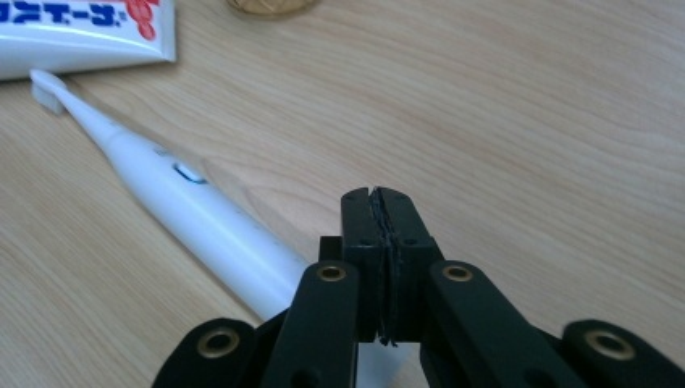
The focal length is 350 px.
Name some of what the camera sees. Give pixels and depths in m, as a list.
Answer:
- toothpaste tube (84, 31): 0.182 m
- toothbrush (184, 219): 0.137 m

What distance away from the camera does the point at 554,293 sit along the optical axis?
0.437 ft

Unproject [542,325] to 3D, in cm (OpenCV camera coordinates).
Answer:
(7.3, 4.8, 12.8)

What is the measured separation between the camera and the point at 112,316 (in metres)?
0.135

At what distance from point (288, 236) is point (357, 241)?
0.246 feet

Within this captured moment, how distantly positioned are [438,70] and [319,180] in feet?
0.302

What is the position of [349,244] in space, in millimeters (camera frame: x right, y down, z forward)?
(2, 11, 77)

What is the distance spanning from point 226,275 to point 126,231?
0.059 m

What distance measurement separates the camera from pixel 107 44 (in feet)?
0.604

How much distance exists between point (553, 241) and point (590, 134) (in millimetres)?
62

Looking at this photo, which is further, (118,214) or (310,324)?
(118,214)

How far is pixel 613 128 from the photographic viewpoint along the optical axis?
0.550 feet

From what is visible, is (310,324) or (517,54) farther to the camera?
(517,54)

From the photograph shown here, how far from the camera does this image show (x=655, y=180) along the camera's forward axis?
0.504 ft

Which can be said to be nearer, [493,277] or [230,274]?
[230,274]

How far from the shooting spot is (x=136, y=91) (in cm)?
19.1

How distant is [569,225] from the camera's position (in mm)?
146

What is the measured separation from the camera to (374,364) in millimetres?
97
